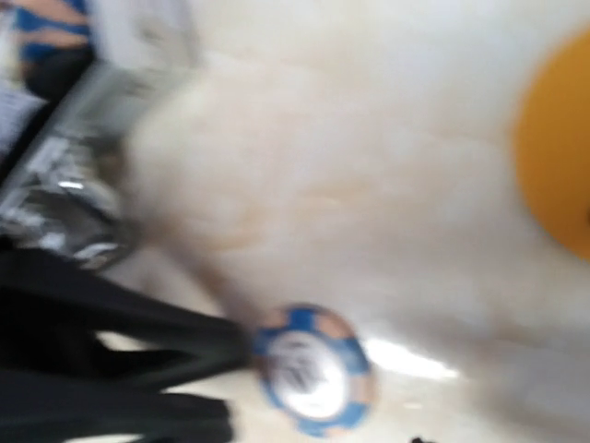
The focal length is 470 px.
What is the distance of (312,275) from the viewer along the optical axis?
0.128m

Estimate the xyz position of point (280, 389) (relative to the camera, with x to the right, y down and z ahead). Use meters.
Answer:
(-0.003, 0.052, 0.141)

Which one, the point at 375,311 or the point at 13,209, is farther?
the point at 13,209

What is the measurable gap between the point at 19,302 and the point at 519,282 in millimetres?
140

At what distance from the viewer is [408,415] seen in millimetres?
114

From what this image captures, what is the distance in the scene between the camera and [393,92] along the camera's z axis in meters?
0.106

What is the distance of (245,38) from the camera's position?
0.132m

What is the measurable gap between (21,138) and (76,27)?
55 mm

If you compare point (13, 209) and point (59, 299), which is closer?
point (59, 299)

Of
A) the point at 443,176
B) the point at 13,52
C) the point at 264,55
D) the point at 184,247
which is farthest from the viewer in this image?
the point at 13,52

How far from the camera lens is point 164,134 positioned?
0.160 m

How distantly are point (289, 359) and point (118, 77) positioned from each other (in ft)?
0.314

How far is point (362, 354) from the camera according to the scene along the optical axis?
4.76 inches

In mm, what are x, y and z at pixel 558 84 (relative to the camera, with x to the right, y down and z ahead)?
(52, -26, 81)

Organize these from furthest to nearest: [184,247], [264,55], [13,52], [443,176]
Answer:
1. [13,52]
2. [184,247]
3. [264,55]
4. [443,176]

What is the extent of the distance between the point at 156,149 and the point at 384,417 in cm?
11.6

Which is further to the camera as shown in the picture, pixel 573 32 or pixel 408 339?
pixel 408 339

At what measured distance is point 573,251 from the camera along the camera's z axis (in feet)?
0.274

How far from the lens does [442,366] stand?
10.7cm

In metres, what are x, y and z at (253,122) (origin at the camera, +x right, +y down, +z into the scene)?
(-0.010, -0.029, 0.134)

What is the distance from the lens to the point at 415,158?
0.105 meters

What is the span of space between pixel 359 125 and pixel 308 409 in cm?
8.4

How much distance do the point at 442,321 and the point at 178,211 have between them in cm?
9.6
